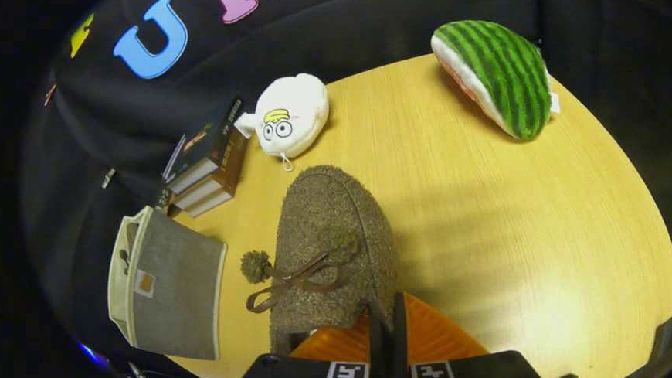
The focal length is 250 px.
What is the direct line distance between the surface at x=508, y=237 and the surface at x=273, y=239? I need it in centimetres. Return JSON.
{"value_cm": 32.8}
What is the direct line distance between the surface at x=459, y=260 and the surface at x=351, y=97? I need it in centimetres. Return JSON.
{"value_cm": 44.3}
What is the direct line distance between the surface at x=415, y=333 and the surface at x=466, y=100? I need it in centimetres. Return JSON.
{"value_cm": 40.7}
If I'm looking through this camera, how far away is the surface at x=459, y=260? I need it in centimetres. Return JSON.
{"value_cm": 22.8}
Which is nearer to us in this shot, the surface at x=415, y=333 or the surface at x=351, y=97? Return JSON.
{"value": "surface at x=415, y=333"}
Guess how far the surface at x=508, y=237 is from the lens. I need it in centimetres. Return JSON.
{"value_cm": 21.3}
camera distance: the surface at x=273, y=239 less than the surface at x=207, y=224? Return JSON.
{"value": true}
